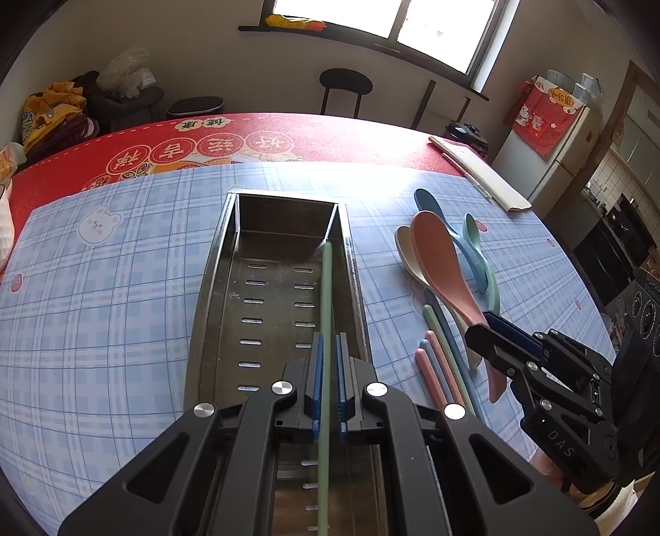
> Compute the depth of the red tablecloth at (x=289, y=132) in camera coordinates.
The distance from the camera to the red tablecloth at (x=289, y=132) is 14.4 in.
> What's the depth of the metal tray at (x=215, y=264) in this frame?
The depth of the metal tray at (x=215, y=264) is 5.6 in.
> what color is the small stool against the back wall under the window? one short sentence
The stool is black.
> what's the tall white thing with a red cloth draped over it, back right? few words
a refrigerator
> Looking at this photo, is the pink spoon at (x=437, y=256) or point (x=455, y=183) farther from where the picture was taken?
Of the pink spoon at (x=437, y=256) and point (x=455, y=183), the camera is farther from point (x=455, y=183).
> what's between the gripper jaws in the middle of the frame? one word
chopstick
